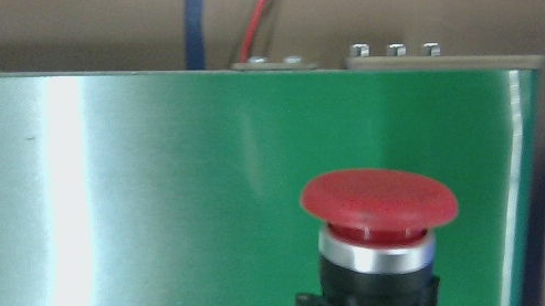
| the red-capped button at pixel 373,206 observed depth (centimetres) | 13 |
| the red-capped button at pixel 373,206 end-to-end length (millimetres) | 41 |
